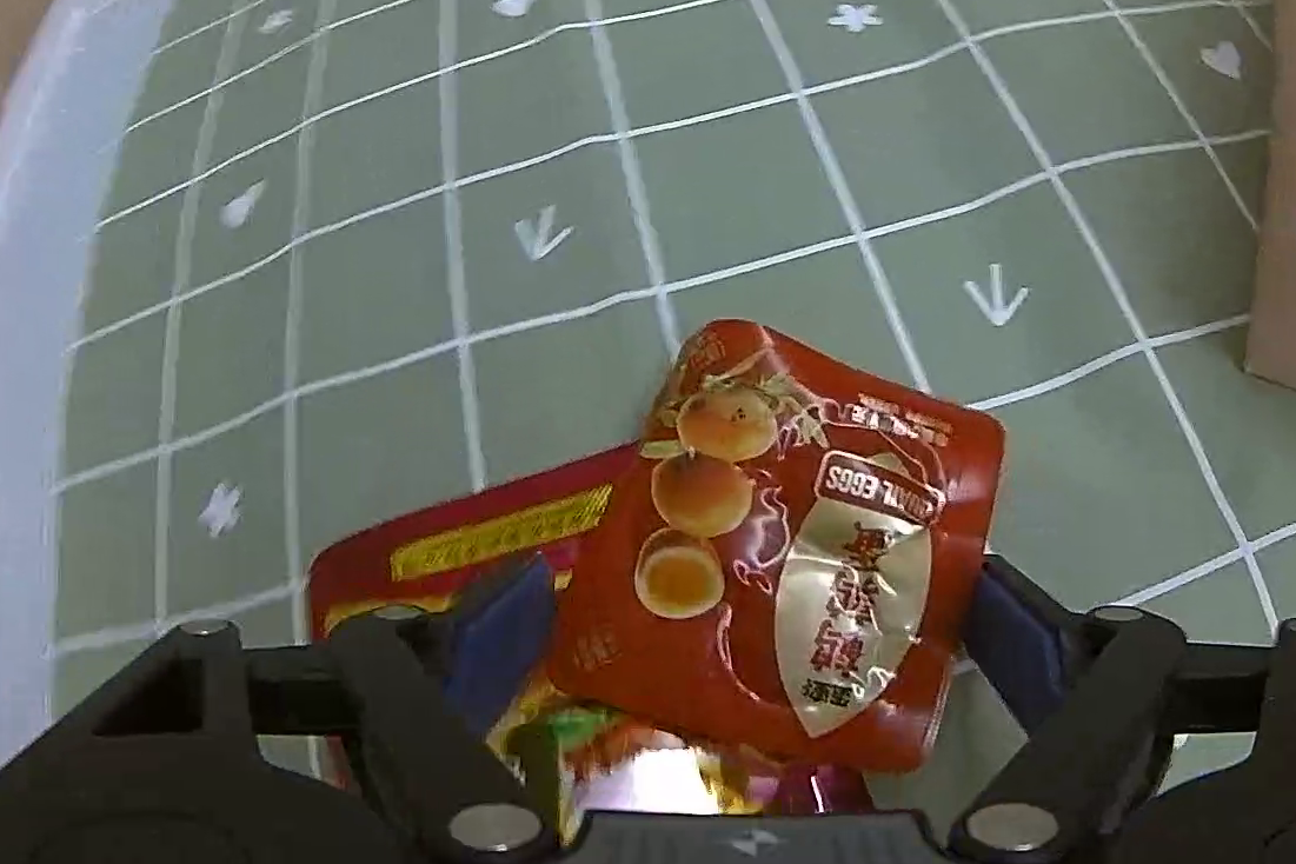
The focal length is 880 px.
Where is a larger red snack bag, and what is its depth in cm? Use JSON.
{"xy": [773, 577], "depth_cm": 14.6}
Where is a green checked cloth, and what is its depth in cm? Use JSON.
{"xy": [446, 158], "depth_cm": 23.1}
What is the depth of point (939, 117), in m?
0.219
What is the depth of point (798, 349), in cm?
16.9
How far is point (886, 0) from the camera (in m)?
0.242
